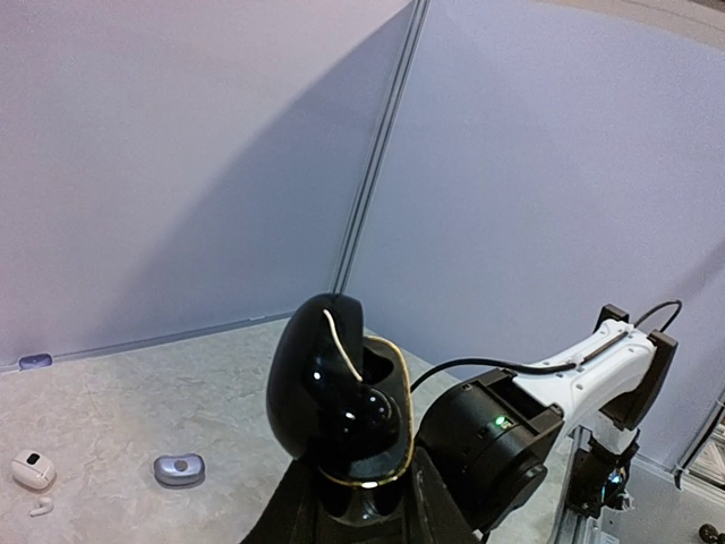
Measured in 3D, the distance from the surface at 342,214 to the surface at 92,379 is 28.1 in.
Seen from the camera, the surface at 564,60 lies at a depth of 27.9 in.
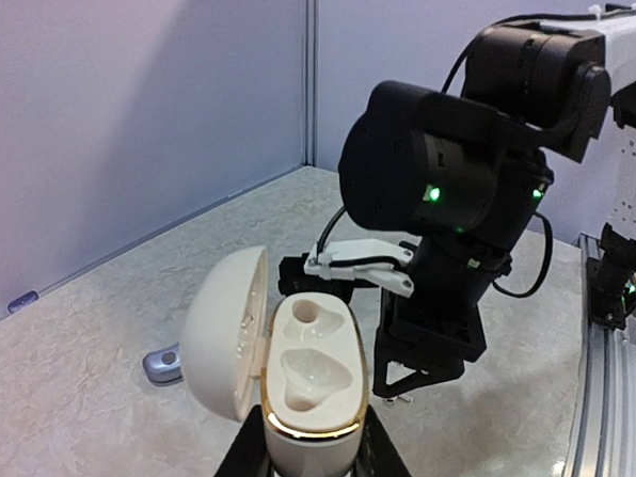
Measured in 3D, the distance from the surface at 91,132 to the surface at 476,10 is 30.2 in.
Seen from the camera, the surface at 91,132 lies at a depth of 19.4 in.
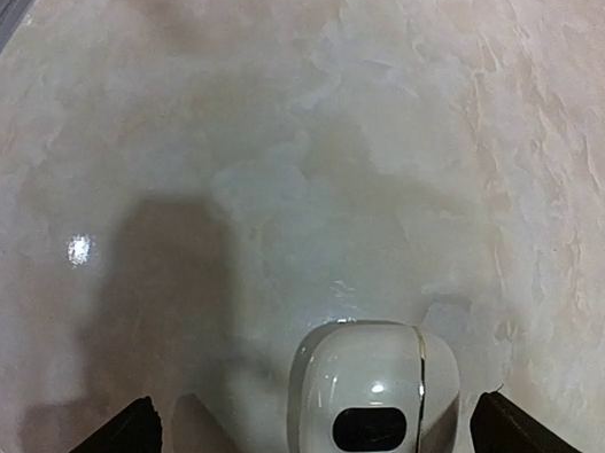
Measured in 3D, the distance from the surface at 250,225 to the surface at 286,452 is 2.8 in.
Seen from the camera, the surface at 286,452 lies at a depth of 4.2 in.
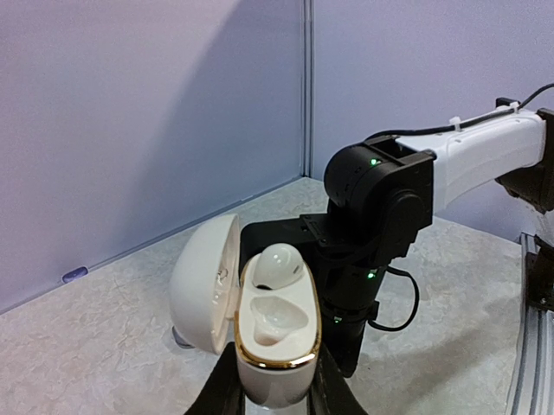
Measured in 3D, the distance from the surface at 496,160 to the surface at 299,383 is 10.0 in.
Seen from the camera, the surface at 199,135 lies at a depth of 26.6 in.
